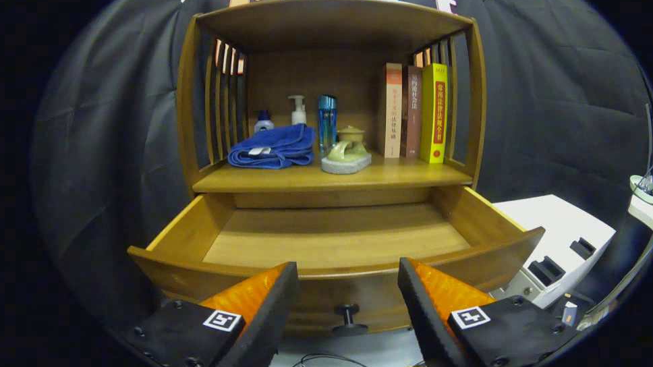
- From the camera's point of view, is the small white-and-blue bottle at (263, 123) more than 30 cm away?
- Yes
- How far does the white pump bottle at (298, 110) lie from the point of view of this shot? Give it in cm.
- 64.6 cm, roughly.
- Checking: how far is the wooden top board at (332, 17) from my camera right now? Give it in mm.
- Roughly 349 mm.
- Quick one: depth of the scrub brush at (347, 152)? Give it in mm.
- Roughly 473 mm from the viewpoint.
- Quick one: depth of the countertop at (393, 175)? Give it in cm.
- Depth: 42.3 cm.
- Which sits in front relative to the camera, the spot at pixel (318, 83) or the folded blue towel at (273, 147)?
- The folded blue towel at (273, 147) is closest.
